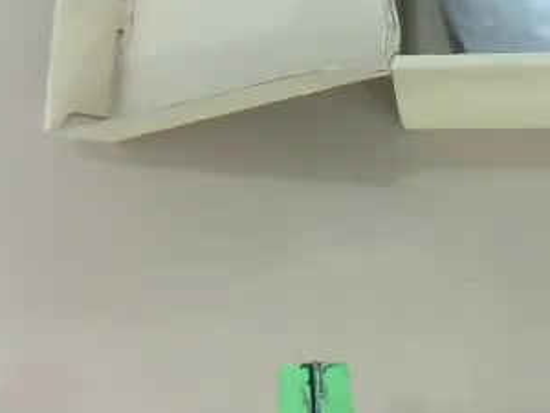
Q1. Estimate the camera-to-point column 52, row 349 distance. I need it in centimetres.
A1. Around 40.1 cm.

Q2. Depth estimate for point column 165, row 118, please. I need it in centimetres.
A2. The camera is 33.8 cm from point column 165, row 118.

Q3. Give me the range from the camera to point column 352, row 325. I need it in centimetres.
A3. About 35.9 cm.

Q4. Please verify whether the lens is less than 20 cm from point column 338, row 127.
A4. No

